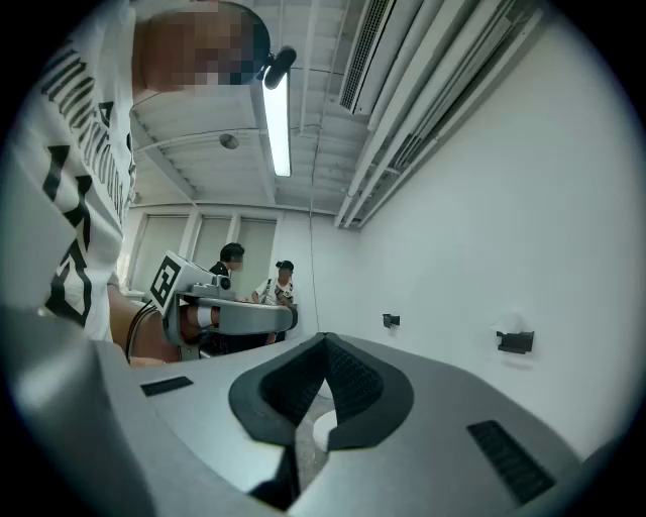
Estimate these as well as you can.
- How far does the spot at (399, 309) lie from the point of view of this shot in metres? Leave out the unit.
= 1.47
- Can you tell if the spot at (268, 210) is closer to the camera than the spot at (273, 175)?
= no
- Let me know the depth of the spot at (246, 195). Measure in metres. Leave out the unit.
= 2.65
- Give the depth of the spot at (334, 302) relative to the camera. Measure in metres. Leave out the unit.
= 2.56
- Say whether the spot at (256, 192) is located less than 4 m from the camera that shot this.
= yes
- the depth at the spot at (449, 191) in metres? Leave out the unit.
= 0.93
